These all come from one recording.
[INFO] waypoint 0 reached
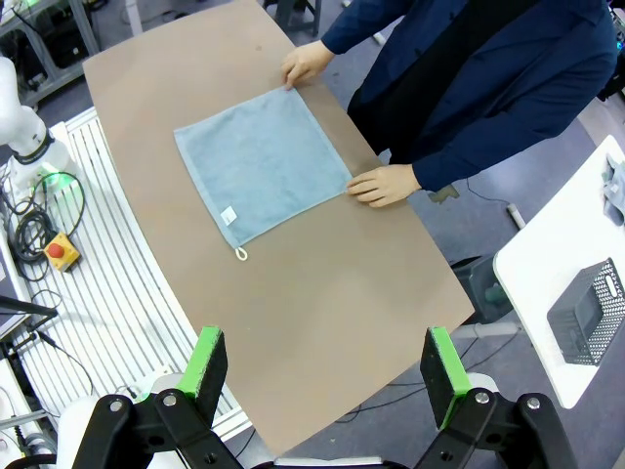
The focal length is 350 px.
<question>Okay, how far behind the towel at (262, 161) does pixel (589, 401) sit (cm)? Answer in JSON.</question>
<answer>{"answer_cm": 98.0}</answer>
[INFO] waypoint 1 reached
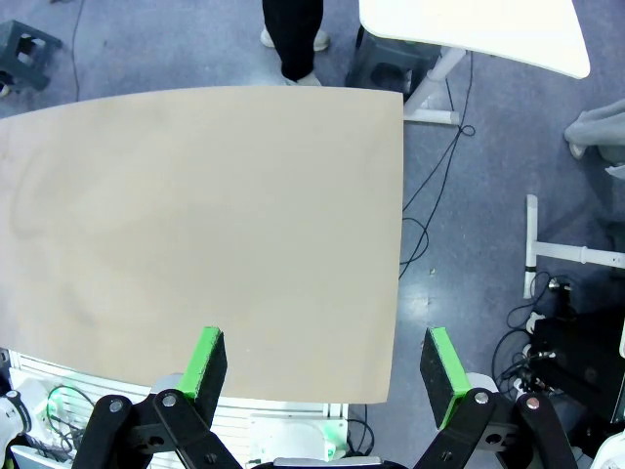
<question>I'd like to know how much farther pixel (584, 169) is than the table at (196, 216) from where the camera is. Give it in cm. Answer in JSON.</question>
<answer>{"answer_cm": 86.9}</answer>
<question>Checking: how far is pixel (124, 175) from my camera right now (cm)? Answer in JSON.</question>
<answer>{"answer_cm": 62.3}</answer>
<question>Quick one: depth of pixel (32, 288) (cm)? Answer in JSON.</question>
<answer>{"answer_cm": 63.4}</answer>
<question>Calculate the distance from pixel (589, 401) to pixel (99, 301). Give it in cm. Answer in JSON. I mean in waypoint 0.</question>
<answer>{"answer_cm": 292.5}</answer>
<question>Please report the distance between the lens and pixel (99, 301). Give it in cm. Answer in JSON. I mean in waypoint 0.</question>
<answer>{"answer_cm": 79.9}</answer>
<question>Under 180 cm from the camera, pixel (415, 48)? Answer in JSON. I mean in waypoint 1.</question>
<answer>{"answer": true}</answer>
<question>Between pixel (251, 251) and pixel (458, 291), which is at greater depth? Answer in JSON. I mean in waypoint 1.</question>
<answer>{"answer": "pixel (458, 291)"}</answer>
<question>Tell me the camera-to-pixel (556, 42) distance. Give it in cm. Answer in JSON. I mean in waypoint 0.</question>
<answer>{"answer_cm": 43.2}</answer>
